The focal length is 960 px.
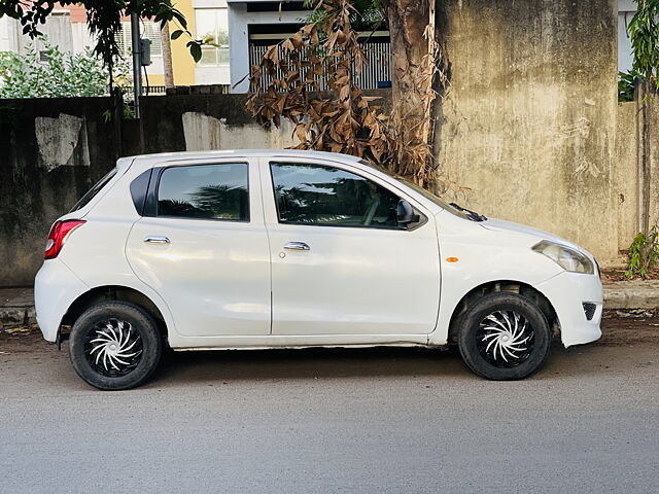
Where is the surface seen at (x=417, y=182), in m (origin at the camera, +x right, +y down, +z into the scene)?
(0.97, -0.71, 10.63)

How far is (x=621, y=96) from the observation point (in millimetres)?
11805

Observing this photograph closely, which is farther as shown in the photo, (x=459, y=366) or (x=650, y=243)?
(x=650, y=243)

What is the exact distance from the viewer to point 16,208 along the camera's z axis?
10969 millimetres

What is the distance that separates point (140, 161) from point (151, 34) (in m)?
28.6

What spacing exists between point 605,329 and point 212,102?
199 inches

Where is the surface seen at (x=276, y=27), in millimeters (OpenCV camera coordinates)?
(-1291, -5352, 23375)

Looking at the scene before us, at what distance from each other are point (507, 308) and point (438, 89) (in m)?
4.68

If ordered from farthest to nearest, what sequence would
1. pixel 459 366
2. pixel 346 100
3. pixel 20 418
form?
pixel 346 100
pixel 459 366
pixel 20 418

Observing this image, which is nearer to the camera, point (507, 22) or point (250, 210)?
point (250, 210)

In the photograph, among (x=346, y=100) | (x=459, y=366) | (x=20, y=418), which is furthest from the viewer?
(x=346, y=100)

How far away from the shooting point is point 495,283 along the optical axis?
696 cm

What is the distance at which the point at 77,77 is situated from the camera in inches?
528

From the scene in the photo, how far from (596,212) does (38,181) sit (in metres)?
6.41

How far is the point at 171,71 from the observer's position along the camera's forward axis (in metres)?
30.7

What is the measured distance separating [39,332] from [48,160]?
2487mm

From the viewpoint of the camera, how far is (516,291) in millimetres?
7035

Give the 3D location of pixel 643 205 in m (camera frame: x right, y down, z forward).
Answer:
(3.63, -0.48, 11.10)

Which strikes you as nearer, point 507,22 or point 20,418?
point 20,418

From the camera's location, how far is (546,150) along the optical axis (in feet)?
36.1

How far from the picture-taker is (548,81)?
10.9 m

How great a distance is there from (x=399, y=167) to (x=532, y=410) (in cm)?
476

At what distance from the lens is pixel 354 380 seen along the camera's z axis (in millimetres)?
7137
